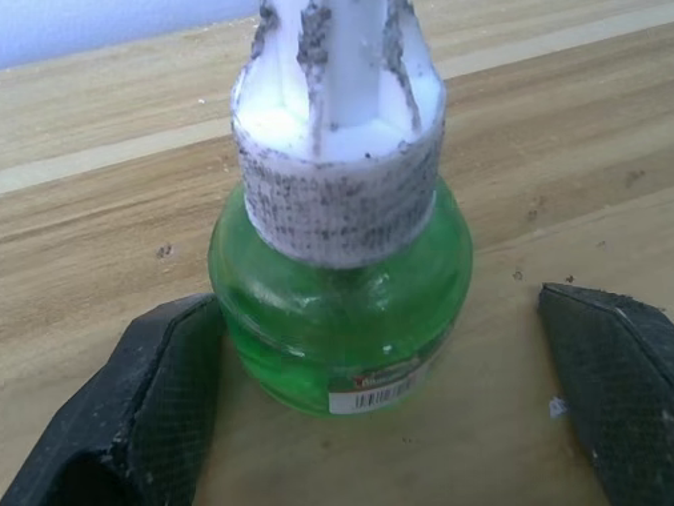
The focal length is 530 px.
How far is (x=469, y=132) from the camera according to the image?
13.9 cm

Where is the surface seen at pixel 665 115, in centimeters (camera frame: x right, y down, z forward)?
(8.8, -3.7, 14.0)

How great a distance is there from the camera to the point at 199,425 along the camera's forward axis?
8.4 centimetres

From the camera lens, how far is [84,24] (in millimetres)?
167

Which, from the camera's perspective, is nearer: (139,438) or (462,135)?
(139,438)

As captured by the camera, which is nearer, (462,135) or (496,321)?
(496,321)

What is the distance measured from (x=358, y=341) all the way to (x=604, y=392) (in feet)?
0.13

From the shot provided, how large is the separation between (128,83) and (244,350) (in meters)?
0.11

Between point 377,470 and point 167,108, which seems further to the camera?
point 167,108

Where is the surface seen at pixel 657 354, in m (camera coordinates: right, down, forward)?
(0.043, 0.014, 0.068)

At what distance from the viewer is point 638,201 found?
12.2 cm

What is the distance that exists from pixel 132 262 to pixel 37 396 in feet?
0.11

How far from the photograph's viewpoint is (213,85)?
0.517ft

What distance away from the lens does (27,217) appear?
0.421ft

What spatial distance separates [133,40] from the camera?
0.17 m

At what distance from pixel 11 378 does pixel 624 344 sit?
109mm

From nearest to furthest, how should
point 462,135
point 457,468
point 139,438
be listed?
point 139,438, point 457,468, point 462,135

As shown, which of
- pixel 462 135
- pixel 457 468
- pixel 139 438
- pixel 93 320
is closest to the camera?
pixel 139 438

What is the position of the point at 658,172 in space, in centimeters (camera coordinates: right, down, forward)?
(7.9, -2.0, 12.7)

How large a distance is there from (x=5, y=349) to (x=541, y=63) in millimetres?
157

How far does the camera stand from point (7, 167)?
14.1cm

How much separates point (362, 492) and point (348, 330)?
0.104 ft

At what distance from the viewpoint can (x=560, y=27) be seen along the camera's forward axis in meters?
0.17
